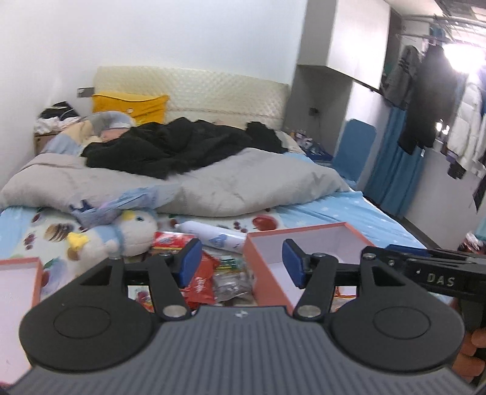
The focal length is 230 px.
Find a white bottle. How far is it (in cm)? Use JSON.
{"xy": [211, 236], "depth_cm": 60.6}
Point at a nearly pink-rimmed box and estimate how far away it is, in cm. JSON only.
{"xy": [274, 288], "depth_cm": 39.8}
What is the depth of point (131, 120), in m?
1.369
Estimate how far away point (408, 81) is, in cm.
122.3
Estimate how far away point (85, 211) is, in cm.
44.9
